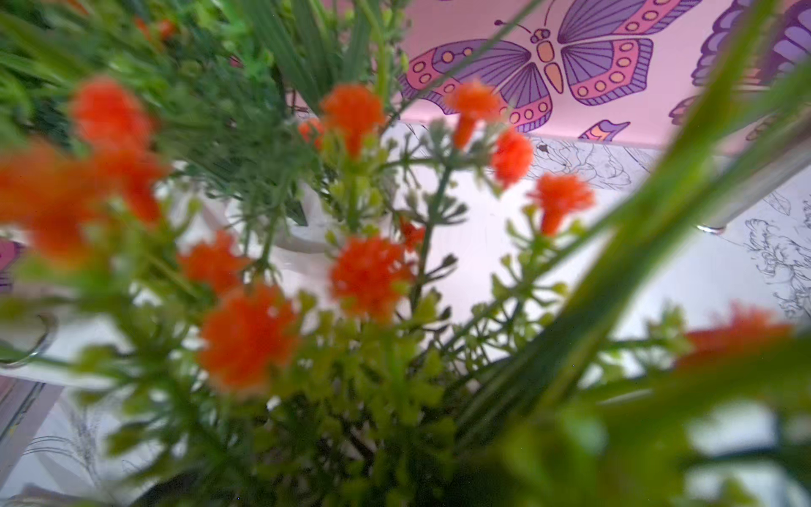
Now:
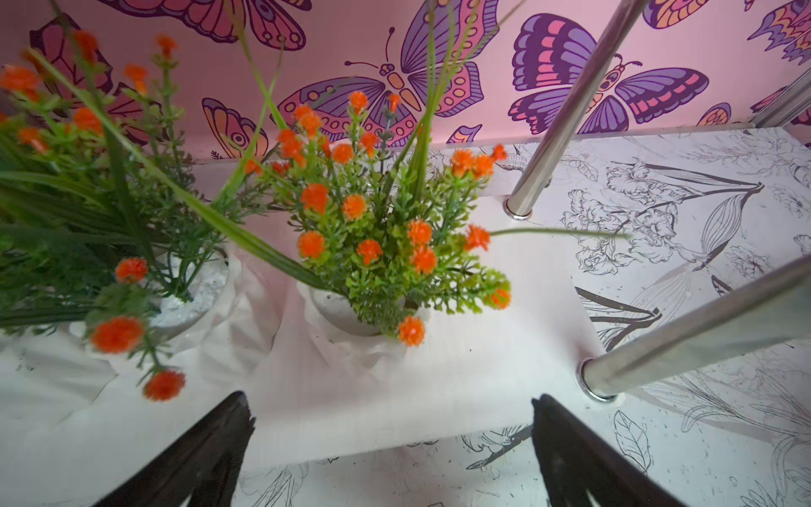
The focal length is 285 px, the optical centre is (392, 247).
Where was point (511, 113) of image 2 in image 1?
[673, 114]
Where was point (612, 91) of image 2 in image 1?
out of view
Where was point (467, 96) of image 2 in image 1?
[626, 83]
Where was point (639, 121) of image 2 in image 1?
out of view
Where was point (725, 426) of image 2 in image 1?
out of view
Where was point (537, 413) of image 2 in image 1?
on the gripper
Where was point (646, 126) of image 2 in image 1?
out of view
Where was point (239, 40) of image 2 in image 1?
out of view
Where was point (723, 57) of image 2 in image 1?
out of view
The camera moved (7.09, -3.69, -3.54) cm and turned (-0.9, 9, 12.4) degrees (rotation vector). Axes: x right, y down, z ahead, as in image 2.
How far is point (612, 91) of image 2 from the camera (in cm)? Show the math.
Same point in image 1: out of view, so can't triangulate
Depth ≈ 45.1 cm
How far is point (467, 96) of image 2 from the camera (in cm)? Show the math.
Same point in image 1: (626, 83)
Lens distortion: small, but non-square pixels can throw off triangulation
Depth ≈ 41.7 cm
